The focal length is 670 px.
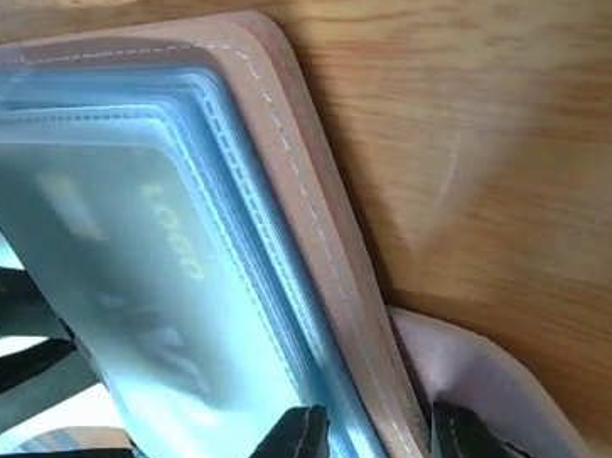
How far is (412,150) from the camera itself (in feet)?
0.22

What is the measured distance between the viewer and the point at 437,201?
6.9 cm

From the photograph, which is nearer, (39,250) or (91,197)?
(91,197)

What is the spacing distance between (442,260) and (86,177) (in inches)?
2.02

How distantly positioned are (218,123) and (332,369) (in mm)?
37

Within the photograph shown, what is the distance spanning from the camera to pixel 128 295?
0.11 metres

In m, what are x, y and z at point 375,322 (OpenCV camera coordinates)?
(0.009, 0.012, 0.083)

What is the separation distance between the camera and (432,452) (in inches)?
3.43

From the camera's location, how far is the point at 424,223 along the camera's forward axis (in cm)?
7.3

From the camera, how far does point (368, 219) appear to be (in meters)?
0.08

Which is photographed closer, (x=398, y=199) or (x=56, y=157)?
(x=398, y=199)

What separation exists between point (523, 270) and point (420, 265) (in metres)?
0.01

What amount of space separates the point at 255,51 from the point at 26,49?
0.05 metres

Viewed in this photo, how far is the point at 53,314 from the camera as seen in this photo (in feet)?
0.44

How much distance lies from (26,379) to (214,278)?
0.07m

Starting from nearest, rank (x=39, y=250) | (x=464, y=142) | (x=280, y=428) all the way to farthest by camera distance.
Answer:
(x=464, y=142) → (x=280, y=428) → (x=39, y=250)

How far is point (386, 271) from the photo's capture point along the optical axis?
84mm

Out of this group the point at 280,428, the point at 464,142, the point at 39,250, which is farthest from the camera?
the point at 39,250

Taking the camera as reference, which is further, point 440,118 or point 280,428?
point 280,428

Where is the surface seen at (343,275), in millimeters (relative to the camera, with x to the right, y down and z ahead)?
(5, 6, 80)

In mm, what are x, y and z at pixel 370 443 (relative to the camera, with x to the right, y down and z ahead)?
(10, 32, 98)

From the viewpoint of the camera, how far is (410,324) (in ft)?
0.28
